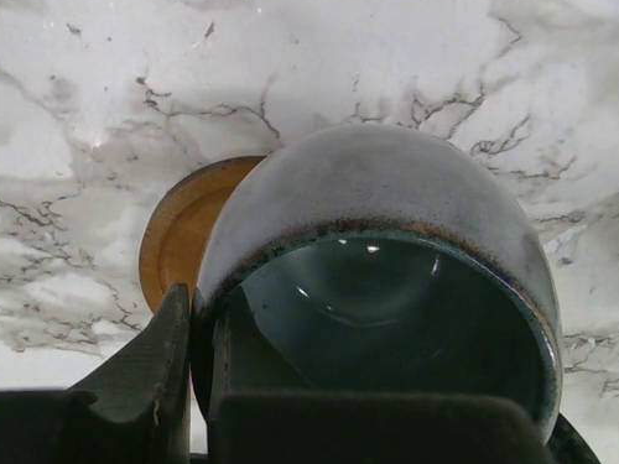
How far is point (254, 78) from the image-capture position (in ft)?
0.738

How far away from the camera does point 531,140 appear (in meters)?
0.254

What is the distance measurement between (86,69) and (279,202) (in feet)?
0.471

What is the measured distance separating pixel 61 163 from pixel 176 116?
0.058m

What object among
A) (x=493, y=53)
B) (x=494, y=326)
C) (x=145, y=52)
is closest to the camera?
(x=494, y=326)

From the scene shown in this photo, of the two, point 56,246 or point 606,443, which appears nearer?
point 56,246

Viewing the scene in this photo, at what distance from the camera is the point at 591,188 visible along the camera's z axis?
27.0cm

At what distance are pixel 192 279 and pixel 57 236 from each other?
0.225ft

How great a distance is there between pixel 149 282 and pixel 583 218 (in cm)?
21.1

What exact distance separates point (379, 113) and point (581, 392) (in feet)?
0.689

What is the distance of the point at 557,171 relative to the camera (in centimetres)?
26.3

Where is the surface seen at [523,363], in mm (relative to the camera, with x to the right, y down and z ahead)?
(48, 30, 130)

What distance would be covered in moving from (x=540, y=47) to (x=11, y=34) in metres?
0.219

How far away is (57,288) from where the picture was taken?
257 mm

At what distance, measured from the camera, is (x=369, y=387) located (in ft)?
0.533

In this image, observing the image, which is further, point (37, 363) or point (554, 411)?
point (37, 363)

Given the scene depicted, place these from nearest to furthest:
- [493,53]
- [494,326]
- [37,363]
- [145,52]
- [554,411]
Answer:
1. [554,411]
2. [494,326]
3. [145,52]
4. [493,53]
5. [37,363]

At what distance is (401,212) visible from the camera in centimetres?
11.1

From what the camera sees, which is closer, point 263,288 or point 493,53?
point 263,288

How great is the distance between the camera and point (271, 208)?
11.7 centimetres

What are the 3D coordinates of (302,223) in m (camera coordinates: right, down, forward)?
(-0.002, -0.002, 0.110)

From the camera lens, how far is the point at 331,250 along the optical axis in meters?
0.164

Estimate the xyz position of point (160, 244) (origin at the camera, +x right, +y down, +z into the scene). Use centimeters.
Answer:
(-6.9, 0.6, 24.2)
